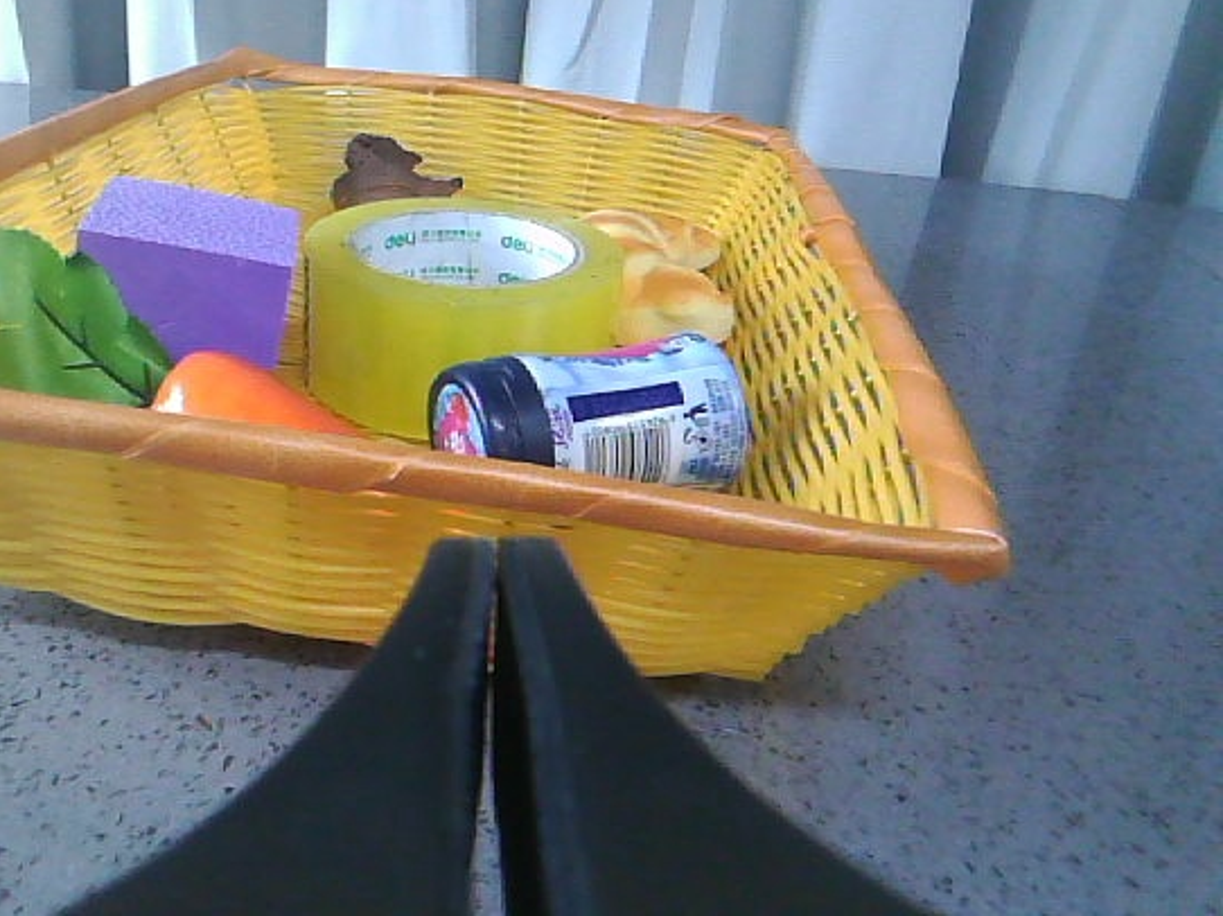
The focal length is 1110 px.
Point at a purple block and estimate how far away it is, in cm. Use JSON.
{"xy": [199, 258], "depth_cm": 31.9}
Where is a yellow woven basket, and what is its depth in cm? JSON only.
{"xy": [842, 339], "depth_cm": 32.9}
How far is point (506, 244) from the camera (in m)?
0.421
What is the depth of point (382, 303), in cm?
34.3
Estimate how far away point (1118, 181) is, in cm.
73.6
